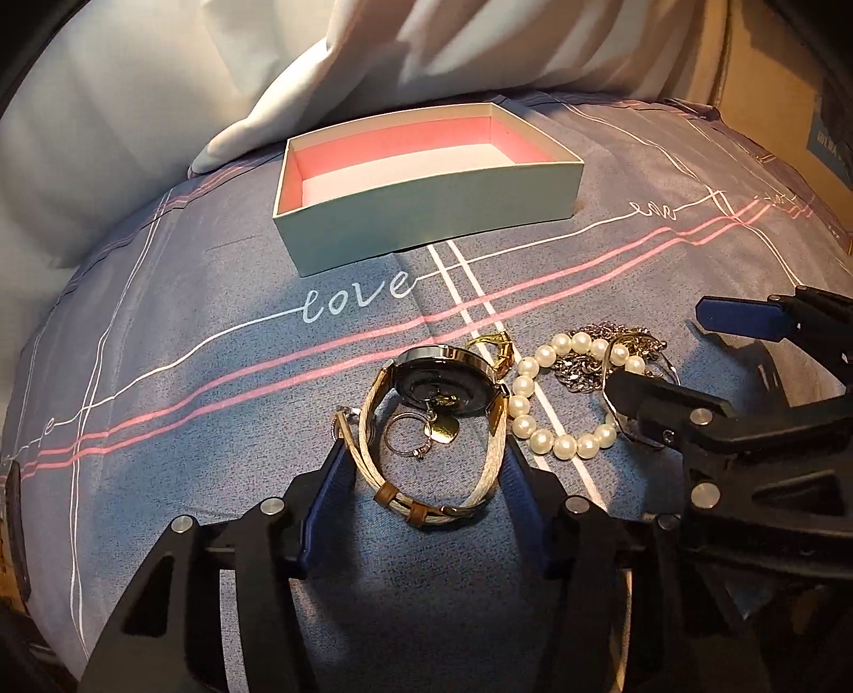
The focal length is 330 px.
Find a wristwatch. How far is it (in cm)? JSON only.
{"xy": [445, 381], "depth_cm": 11.4}
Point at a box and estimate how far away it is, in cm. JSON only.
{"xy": [389, 191], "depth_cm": 16.0}
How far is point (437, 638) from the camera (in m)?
0.08
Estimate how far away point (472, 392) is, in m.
0.12
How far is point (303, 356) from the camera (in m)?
0.15
